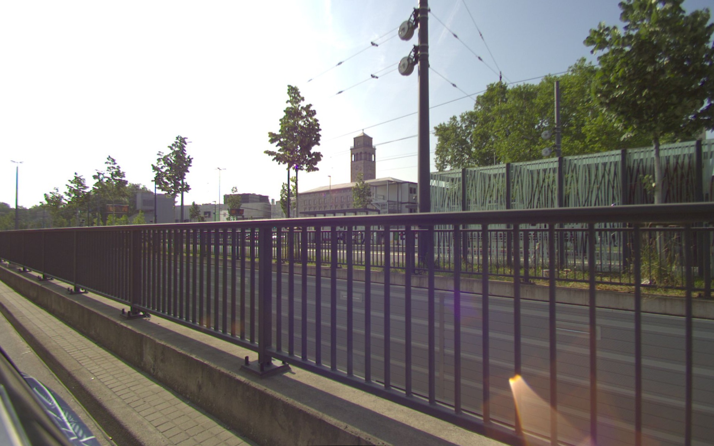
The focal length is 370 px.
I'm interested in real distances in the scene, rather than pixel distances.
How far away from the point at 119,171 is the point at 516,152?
119 ft

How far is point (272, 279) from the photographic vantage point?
1149 centimetres

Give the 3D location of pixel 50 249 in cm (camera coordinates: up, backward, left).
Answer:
(-50, -686, 556)

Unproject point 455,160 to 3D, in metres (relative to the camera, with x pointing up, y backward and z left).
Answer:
(8.41, -52.03, -14.55)

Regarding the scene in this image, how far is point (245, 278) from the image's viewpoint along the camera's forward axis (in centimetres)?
1252

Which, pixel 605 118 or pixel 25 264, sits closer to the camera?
pixel 605 118

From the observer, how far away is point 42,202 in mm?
38726

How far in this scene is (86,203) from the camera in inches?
1316

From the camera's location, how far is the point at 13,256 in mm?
9852

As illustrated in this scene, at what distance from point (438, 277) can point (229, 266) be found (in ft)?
27.9

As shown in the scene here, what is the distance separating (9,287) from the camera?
8.83m

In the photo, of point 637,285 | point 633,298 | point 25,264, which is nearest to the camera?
point 633,298

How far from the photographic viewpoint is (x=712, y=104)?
6290 mm

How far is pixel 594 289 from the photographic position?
606 centimetres

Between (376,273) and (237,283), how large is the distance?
6.15m

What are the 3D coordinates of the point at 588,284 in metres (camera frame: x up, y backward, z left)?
(-1.04, -6.36, -4.06)

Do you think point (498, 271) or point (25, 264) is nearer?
point (498, 271)

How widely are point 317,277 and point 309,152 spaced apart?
4628 mm

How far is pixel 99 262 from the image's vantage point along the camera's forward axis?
4.89 m

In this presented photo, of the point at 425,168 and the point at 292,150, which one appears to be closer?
the point at 425,168

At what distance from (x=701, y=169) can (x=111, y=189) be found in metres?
30.9

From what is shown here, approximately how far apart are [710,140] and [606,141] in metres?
27.6

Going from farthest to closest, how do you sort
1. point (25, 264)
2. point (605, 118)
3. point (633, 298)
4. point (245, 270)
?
point (245, 270)
point (25, 264)
point (605, 118)
point (633, 298)
